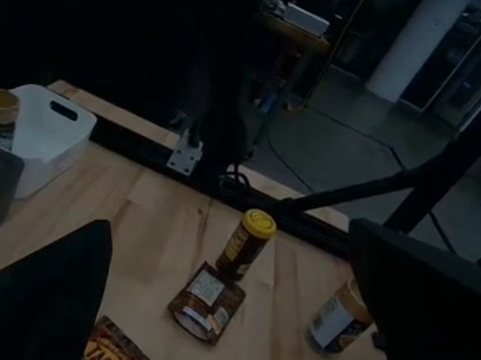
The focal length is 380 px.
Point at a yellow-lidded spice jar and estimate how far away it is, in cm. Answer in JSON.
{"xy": [252, 233], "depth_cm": 53.9}
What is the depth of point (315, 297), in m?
0.634
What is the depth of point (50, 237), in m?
0.519
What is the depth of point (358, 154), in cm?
397.4
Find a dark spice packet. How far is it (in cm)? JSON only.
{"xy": [203, 307], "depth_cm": 50.9}
